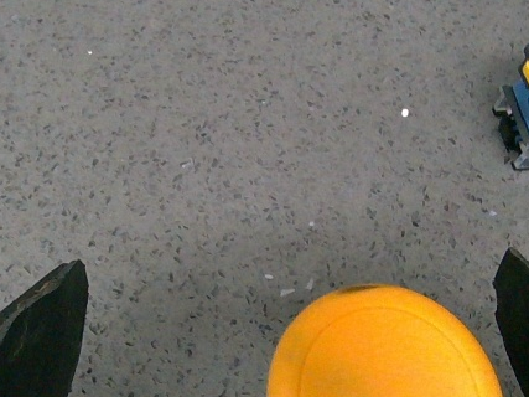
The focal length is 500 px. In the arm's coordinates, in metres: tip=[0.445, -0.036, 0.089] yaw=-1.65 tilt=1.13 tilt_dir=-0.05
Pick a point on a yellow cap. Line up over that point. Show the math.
Yellow cap: at (379, 375)
Spot straight below the gripper: (275, 351)
Error right in the image ≈ 0.015 m
Error up in the image ≈ -0.023 m
Image right, in the arm's axes = (cos(yaw), sin(yaw)) = (cos(-1.65), sin(-1.65)) = (-0.079, -0.997)
Image up, in the arm's axes = (-sin(yaw), cos(yaw)) = (0.997, -0.079)
Move = error right × image right + error up × image up = 0.015 × (-0.079, -0.997) + (-0.023) × (0.997, -0.079) = (-0.024, -0.013) m
Target = tip + move = (0.445, -0.036) + (-0.024, -0.013) = (0.421, -0.049) m
Distance to move = √((-0.024)² + (-0.013)²) = 0.027 m
Lined up to begin with (within 0.02 m)? 0.027 ≥ 0.02, so no
